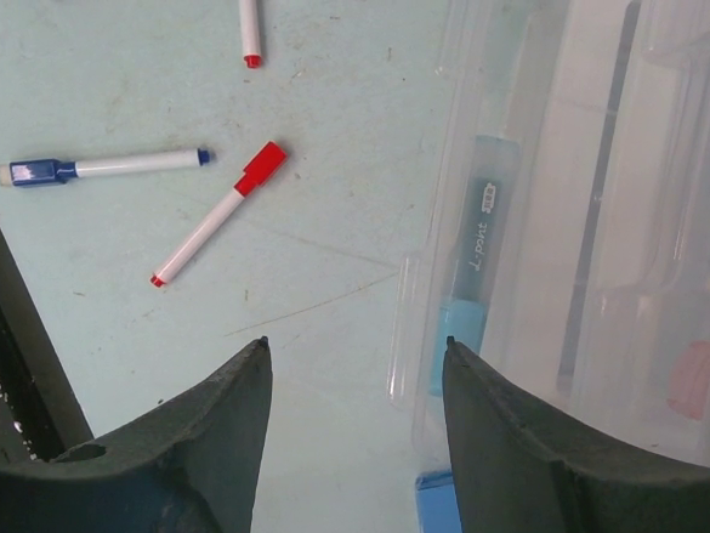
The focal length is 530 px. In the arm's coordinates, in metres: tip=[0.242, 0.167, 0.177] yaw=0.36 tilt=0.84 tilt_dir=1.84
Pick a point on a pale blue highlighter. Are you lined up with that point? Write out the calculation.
Pale blue highlighter: pixel (495, 158)
Spot straight below the gripper: (328, 302)
Error right in the image ≈ 0.068 m
Error up in the image ≈ 0.070 m
Image right, in the arm's axes = (cos(yaw), sin(yaw)) = (cos(0.36), sin(0.36)) = (0.936, 0.352)
Image up, in the arm's axes = (-sin(yaw), cos(yaw)) = (-0.352, 0.936)
Move = error right * image right + error up * image up = 0.068 * (0.936, 0.352) + 0.070 * (-0.352, 0.936) = (0.039, 0.089) m
New position = tip + move = (0.242, 0.167) + (0.039, 0.089) = (0.281, 0.256) m
Distance to move = sqrt(0.039^2 + 0.089^2) = 0.097 m
Lined up (within 0.02 m)? 0.097 >= 0.02, so no
